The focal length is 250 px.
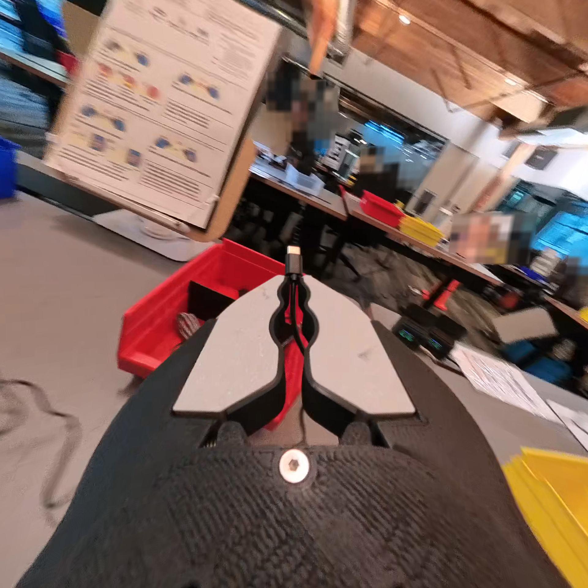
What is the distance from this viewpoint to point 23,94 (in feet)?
10.682

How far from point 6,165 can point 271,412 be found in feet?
2.325

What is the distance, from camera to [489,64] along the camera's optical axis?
13.076 ft

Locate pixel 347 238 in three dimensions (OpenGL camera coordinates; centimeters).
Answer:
(48.4, 50.0, -222.0)

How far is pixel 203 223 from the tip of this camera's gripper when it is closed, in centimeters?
39.8

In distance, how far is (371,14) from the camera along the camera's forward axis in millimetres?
4587

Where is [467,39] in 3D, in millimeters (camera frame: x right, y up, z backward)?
(2684, 3951, -3823)

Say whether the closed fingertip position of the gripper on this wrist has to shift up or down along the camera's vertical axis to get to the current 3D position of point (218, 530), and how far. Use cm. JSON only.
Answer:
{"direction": "down", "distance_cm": 4.8}

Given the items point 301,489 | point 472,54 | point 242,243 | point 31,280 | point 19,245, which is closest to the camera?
point 301,489

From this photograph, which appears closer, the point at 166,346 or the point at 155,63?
the point at 166,346

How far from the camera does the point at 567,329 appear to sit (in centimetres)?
236.5

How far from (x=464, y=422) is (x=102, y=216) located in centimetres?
72.5

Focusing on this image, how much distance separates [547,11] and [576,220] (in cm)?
393.1

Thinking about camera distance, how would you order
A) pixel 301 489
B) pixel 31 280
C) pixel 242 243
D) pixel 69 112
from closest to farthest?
1. pixel 301 489
2. pixel 31 280
3. pixel 69 112
4. pixel 242 243

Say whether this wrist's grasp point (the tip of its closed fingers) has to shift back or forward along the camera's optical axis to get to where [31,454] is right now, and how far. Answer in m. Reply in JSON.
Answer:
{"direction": "forward", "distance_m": 0.084}

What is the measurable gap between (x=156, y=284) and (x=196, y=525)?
0.495 m

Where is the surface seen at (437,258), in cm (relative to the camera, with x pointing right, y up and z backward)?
(106.0, 26.6, -182.6)

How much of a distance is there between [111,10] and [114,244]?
415mm

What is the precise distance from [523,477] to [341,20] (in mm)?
5856

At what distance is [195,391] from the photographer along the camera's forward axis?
6.8 cm

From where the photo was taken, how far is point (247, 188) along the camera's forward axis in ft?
5.763

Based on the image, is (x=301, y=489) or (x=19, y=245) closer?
(x=301, y=489)

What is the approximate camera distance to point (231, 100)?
472 millimetres

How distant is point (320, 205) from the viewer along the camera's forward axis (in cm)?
164.3

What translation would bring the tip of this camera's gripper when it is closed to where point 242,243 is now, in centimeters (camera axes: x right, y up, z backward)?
(-47.3, 45.6, -212.7)

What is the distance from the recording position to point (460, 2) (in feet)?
11.913

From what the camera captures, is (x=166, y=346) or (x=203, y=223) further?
(x=203, y=223)
